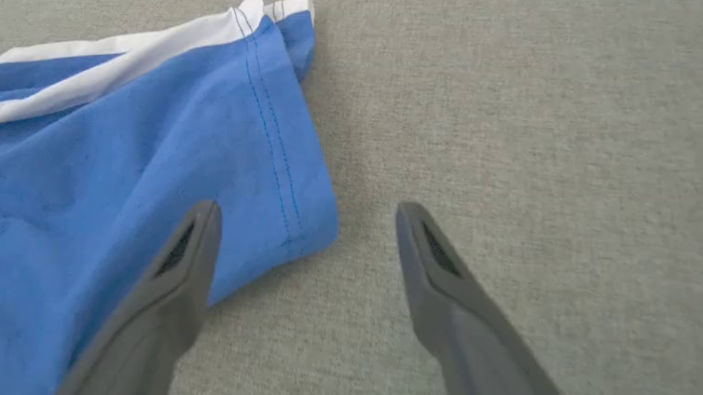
Input: How far from the camera would you say the spot at (x=296, y=28) is in mm? Format: JSON
Output: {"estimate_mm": 234}
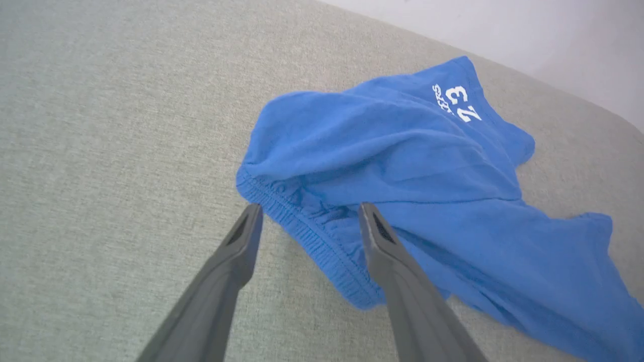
Input: How far from the camera would you say the spot at (x=264, y=21) is in mm? Format: JSON
Output: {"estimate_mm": 275}
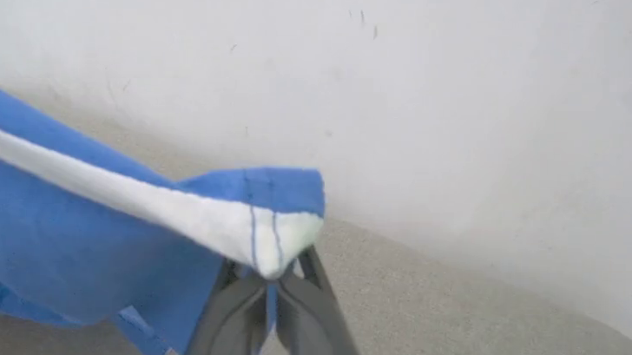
Input: How far from the camera would you say the spot at (x=623, y=204) is in mm? Format: JSON
Output: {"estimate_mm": 477}
